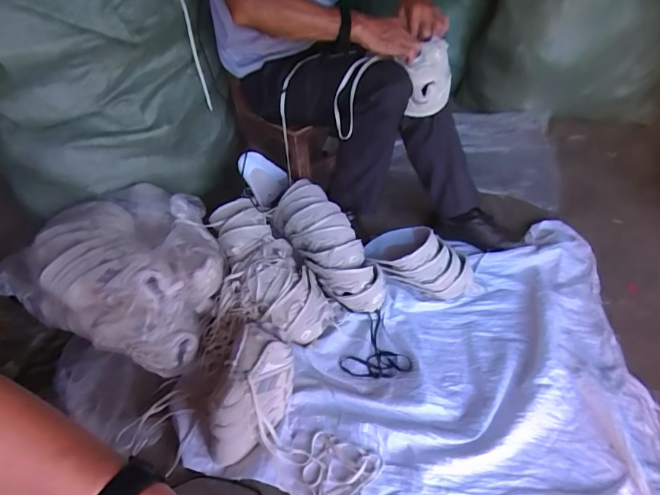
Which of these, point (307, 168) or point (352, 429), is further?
point (307, 168)

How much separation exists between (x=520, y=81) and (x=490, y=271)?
67.8 centimetres

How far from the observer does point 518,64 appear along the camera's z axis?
128.3cm

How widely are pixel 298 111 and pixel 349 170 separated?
171 mm

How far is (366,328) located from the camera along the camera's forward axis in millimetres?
979

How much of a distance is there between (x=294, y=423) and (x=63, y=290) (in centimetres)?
53.4

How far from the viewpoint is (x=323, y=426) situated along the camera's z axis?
838 mm

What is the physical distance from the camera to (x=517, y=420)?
803mm

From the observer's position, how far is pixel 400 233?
1051mm

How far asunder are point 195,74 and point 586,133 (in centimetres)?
128.8

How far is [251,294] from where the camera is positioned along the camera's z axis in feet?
3.041

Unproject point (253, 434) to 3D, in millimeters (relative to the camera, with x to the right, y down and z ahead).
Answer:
(-148, 362, 794)

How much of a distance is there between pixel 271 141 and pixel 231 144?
0.480 ft

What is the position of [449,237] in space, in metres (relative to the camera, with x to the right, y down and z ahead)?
(0.327, -0.027, 1.123)

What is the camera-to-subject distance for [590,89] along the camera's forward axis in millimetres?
1262

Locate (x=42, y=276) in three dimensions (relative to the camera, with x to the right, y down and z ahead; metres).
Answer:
(-0.573, 0.058, 0.817)

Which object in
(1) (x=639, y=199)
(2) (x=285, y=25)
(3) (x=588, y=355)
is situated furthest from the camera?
(1) (x=639, y=199)

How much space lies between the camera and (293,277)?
0.942 metres

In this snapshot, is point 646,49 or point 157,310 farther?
point 646,49

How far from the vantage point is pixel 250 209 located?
3.365ft

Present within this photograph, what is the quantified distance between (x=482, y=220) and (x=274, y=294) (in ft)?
1.889

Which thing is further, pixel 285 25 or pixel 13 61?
pixel 13 61

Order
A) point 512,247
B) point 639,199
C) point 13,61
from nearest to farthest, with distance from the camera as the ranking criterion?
point 13,61 → point 512,247 → point 639,199
